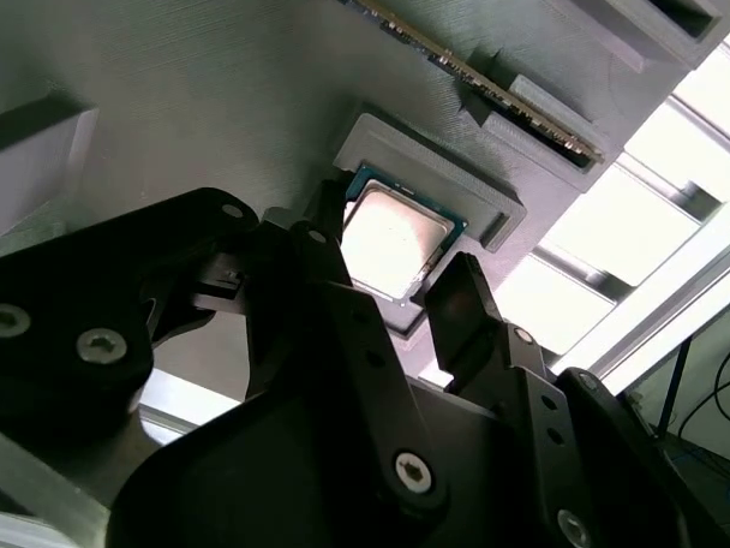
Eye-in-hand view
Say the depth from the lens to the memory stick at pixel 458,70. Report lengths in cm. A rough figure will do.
11 cm

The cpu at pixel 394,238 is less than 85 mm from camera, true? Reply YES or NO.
NO

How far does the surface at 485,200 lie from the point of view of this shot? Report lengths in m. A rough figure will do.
0.14 m

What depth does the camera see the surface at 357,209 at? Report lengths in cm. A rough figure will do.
14 cm

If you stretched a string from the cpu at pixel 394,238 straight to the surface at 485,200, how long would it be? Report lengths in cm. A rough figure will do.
3 cm

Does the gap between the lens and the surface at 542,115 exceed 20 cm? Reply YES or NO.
NO

